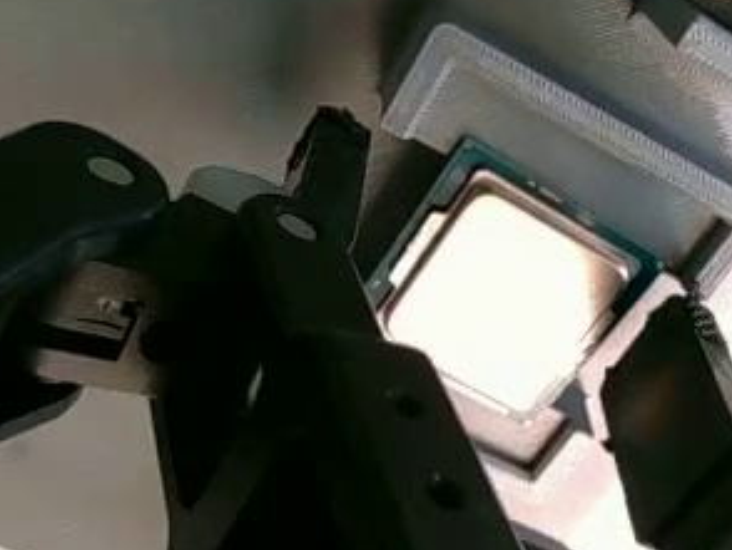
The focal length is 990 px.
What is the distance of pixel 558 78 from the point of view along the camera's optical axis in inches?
5.83

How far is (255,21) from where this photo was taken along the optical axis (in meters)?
0.147

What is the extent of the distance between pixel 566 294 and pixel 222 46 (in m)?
0.064

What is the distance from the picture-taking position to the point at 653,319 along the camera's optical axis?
147 millimetres

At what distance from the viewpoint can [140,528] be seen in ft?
0.641

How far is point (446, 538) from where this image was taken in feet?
0.246

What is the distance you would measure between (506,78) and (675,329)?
44mm

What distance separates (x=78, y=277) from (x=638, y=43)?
0.290 ft

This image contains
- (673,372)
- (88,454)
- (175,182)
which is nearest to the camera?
(673,372)

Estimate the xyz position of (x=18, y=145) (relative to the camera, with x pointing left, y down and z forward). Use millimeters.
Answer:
(36, -14, 107)

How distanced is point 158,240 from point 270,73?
0.159ft

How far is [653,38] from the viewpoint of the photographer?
5.67 inches

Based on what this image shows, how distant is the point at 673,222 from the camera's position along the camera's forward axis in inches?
5.81

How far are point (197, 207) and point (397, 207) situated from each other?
46mm

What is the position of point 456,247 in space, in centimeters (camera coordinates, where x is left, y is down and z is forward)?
(-1.4, -0.4, 14.7)

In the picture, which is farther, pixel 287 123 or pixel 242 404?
pixel 287 123

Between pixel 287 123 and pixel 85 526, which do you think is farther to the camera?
pixel 85 526

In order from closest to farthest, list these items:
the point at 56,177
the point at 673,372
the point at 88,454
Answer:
the point at 56,177
the point at 673,372
the point at 88,454

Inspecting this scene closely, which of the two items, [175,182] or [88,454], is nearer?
[175,182]

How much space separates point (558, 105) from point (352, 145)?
30mm

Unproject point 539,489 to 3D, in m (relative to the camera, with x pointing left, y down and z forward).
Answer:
(-0.030, 0.037, 0.169)

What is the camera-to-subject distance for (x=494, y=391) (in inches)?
6.24

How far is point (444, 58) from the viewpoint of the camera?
0.136 meters
